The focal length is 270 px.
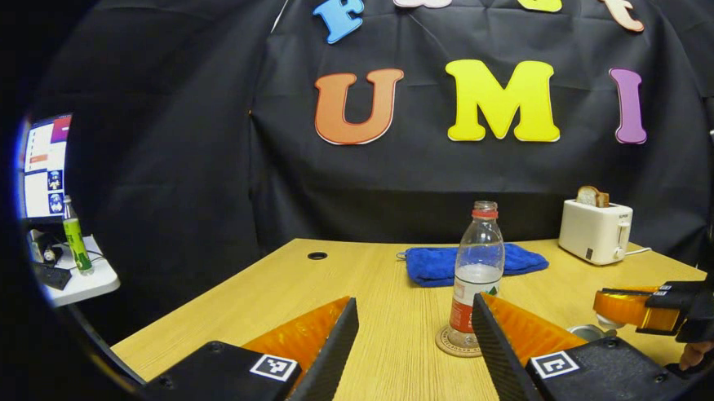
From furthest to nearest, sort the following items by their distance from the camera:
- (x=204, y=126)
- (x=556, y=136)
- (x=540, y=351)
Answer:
(x=204, y=126) > (x=556, y=136) > (x=540, y=351)

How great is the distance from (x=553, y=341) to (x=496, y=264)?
185 millimetres

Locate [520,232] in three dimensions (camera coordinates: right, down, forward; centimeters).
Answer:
(46.8, 11.4, 63.8)

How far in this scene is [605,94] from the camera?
0.431 m

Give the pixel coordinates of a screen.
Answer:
(45, 167)

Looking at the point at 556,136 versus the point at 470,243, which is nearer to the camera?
the point at 470,243

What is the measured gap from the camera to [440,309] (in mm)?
371

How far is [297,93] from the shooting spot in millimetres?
801

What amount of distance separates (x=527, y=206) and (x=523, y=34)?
649 mm

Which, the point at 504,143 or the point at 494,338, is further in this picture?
the point at 504,143

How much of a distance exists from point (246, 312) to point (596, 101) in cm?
104.1

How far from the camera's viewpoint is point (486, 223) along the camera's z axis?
247 mm

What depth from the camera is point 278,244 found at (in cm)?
88.2

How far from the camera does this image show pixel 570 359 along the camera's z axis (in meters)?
0.049

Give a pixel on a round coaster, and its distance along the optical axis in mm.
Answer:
(456,343), 264 mm

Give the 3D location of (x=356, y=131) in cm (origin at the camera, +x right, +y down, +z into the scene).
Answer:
(-0.8, -23.3, 75.3)

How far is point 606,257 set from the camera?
367mm

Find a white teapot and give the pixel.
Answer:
[609, 321]

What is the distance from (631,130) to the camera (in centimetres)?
40.0

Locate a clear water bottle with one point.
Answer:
(476,270)

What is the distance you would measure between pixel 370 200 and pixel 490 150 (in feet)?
1.240
